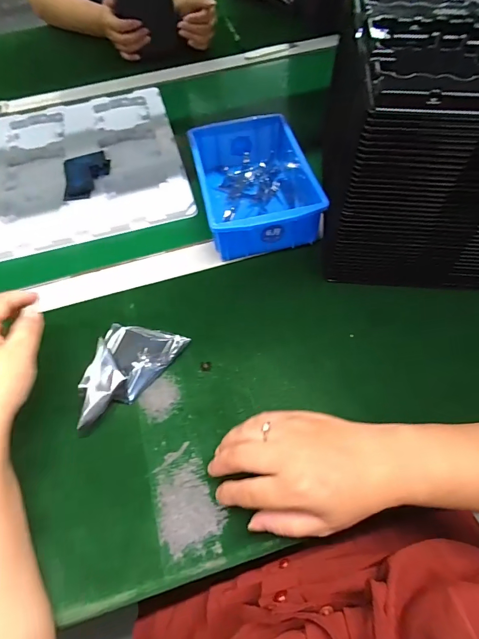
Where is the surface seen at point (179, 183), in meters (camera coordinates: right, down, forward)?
(-0.085, -0.191, 0.536)

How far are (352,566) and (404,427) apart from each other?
0.474 ft

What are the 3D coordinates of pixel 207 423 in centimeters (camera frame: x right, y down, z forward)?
(-3.0, 9.8, 35.7)

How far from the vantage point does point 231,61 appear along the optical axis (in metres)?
0.734

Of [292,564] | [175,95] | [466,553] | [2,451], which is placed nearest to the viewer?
[2,451]

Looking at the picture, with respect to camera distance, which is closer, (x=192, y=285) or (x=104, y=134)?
(x=192, y=285)

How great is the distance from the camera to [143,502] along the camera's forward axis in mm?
326

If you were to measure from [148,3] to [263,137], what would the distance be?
39.2 centimetres

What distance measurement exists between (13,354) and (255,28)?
811mm

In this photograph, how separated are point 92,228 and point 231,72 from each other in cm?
45.2

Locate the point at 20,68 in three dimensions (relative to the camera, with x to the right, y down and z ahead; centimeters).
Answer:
(-48.0, -54.9, 83.0)

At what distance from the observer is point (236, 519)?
313 millimetres

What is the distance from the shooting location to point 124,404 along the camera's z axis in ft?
1.220

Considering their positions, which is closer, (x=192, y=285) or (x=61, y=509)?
(x=61, y=509)

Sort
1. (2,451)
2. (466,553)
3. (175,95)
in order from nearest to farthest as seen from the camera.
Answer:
(2,451), (466,553), (175,95)

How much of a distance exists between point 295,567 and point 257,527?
118 mm

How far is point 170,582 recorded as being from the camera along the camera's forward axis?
0.294m

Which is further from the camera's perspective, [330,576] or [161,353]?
[161,353]

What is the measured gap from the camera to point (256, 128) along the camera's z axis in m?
0.532

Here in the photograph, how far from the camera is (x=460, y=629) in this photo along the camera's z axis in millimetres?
223

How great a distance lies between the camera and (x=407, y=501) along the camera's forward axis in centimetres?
26.2

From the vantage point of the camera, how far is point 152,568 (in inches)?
11.80

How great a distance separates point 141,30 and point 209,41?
128mm
